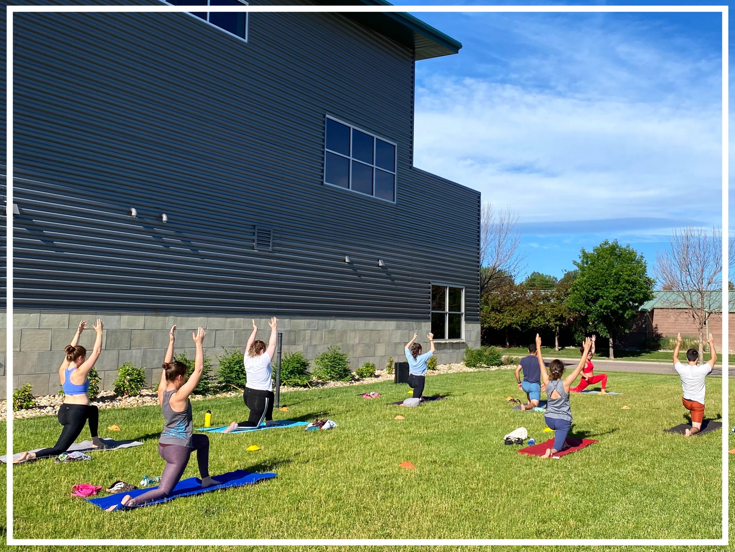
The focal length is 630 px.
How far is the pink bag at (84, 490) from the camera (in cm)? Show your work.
Edges: (71, 489), (101, 489)
True size ≈ 32.2 cm
Apparent size = 101 - 71 = 30 px
Distance from the camera = focal length · true size / apparent size = 630 · 32.2 / 30 = 676.2 cm
